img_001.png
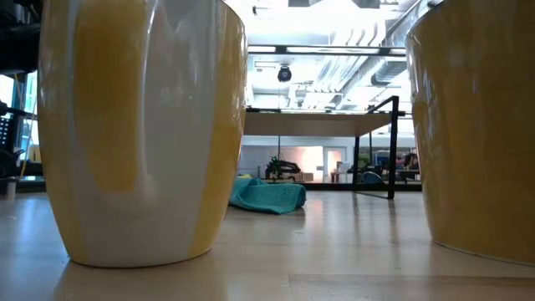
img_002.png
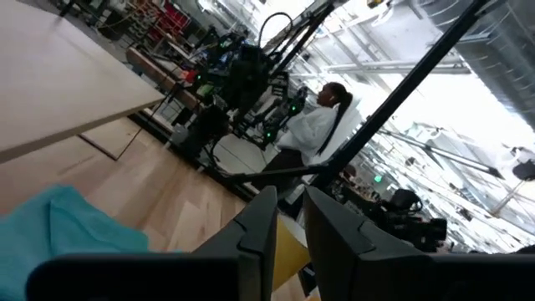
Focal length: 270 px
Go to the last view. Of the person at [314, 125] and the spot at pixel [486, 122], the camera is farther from the spot at pixel [486, 122].
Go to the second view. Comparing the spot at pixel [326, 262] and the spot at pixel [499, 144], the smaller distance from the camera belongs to the spot at pixel [326, 262].
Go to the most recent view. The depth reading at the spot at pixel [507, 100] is 248 centimetres.
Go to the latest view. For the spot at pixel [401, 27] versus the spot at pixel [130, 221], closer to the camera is the spot at pixel [130, 221].
